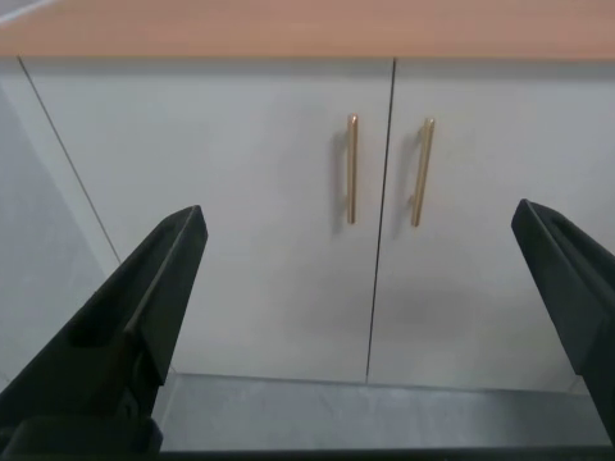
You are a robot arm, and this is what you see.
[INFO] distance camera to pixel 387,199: 48.1 cm
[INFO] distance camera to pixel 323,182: 47.4 cm
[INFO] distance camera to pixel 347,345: 69.9 cm
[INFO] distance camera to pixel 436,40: 35.8 cm
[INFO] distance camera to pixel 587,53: 34.3 cm
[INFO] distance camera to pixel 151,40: 38.7 cm
